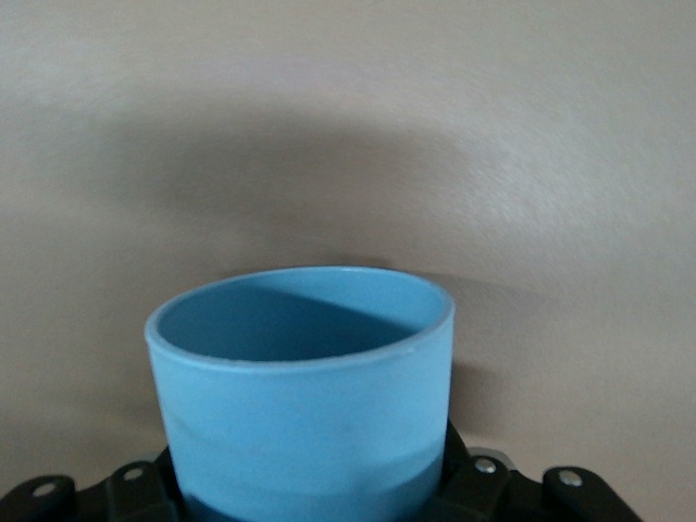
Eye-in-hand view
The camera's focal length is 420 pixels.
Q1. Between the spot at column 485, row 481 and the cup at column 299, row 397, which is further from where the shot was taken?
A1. spot at column 485, row 481

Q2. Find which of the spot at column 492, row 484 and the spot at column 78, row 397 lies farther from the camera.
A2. spot at column 78, row 397

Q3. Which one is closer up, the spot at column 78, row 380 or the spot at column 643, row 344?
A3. spot at column 643, row 344

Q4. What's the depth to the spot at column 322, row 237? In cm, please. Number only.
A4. 14.8

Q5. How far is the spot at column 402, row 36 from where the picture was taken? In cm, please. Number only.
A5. 13.0

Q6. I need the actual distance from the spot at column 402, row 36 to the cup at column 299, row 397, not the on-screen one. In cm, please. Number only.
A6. 11.2

